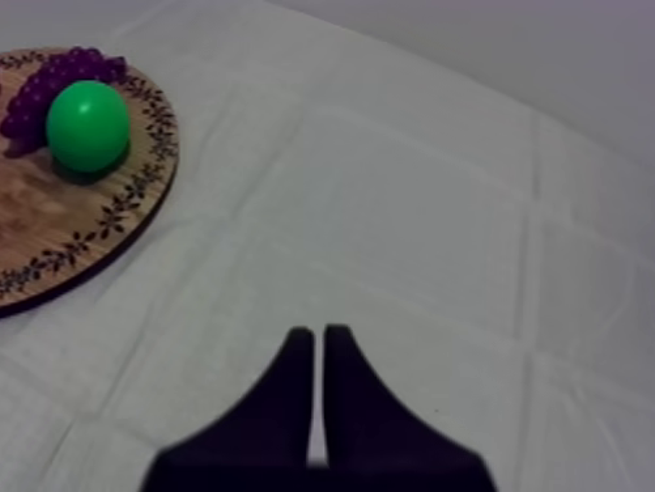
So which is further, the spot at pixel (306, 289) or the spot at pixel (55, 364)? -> the spot at pixel (306, 289)
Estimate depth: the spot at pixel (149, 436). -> 24.4 centimeters
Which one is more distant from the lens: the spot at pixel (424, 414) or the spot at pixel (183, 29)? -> the spot at pixel (183, 29)
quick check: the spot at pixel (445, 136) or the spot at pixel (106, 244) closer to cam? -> the spot at pixel (106, 244)
